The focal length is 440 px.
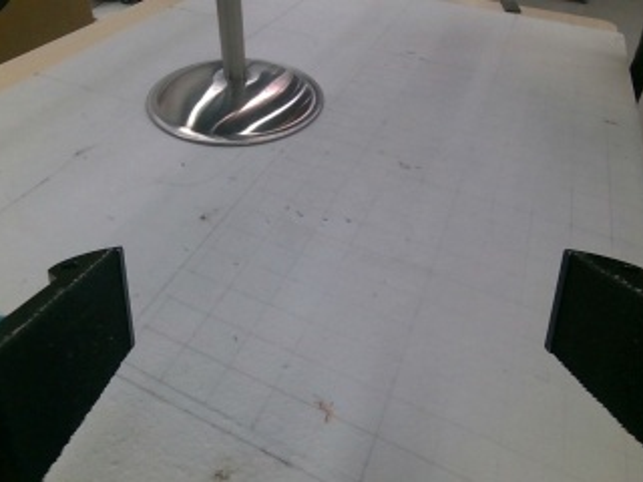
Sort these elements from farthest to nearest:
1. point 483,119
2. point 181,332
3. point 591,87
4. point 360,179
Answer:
point 591,87
point 483,119
point 360,179
point 181,332

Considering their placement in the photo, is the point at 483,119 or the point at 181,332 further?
the point at 483,119

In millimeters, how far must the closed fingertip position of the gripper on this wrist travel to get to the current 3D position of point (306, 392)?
98

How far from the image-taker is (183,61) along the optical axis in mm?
415

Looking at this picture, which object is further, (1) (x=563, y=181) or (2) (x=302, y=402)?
(1) (x=563, y=181)

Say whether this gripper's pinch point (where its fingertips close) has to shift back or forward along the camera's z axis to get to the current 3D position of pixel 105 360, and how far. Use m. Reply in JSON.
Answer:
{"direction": "back", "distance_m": 0.034}

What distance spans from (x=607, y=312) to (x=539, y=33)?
1.782 feet

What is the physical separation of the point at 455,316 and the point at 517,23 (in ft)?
1.506

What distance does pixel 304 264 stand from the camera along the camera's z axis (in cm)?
24.4

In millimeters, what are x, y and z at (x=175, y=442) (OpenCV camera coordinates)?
(-59, 82, 172)

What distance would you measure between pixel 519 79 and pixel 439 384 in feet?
1.127

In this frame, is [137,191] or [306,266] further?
[137,191]

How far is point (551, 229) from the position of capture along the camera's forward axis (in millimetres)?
279

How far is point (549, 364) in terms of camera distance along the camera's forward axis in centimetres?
21.1

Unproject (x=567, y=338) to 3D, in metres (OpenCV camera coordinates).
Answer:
(0.048, 0.019, 0.088)

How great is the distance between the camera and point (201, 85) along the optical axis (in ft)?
1.210

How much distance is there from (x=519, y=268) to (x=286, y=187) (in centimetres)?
14.9

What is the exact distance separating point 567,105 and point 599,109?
26mm

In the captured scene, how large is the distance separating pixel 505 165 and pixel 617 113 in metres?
0.151

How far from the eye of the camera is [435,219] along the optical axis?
0.277 m

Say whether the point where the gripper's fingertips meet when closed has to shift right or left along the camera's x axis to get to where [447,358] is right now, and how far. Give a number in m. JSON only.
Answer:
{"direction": "right", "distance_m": 0.056}

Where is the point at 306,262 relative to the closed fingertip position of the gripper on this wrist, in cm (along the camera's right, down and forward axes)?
(-1.2, 0.4, 13.2)

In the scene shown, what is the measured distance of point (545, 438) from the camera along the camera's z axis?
186 mm

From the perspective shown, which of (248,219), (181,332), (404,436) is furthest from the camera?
(248,219)

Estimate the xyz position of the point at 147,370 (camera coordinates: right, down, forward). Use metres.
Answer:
(-0.079, 0.059, 0.193)

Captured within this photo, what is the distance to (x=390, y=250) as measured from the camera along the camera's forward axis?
257 millimetres

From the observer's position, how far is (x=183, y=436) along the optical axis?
174 mm
